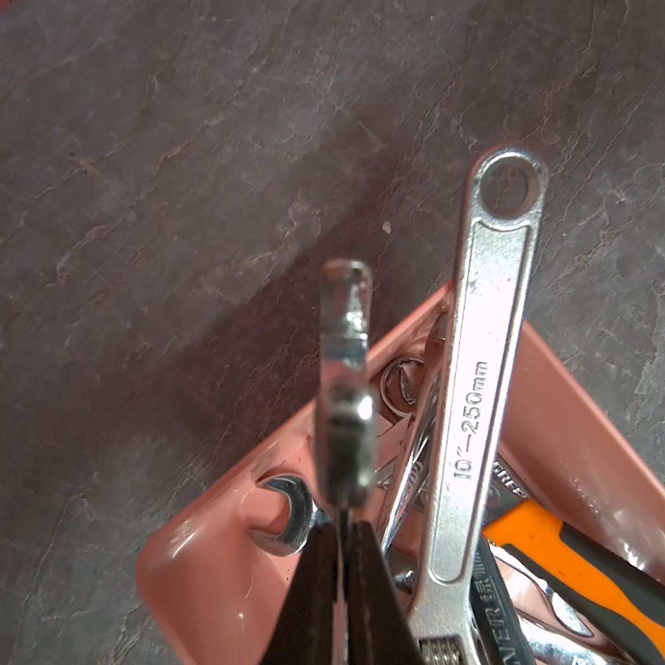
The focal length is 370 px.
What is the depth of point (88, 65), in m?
0.248
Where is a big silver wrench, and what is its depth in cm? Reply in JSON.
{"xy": [497, 236], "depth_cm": 12.8}
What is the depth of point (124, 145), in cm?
23.9
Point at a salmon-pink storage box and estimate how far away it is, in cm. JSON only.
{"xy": [213, 585], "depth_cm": 14.8}
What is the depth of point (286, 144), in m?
0.242
